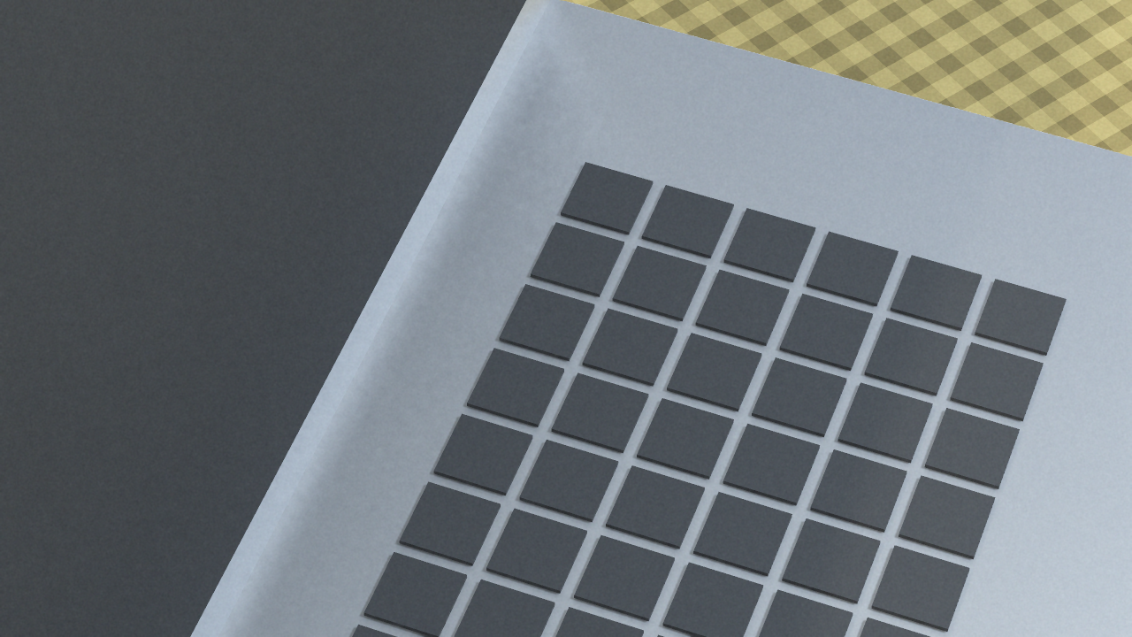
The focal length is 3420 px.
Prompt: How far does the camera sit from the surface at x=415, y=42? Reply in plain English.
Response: About 73.8 cm.

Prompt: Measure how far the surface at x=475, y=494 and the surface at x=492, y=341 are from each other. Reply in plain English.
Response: Approximately 4.1 cm.

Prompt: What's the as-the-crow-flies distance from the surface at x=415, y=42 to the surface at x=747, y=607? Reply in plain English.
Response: About 14.5 cm apart.

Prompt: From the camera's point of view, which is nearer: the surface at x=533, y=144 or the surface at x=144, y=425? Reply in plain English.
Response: It's the surface at x=144, y=425.

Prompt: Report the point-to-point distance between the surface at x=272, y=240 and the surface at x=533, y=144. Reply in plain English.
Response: The distance is about 9.7 cm.

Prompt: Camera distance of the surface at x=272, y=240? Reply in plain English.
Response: I'd say 69.0 cm.

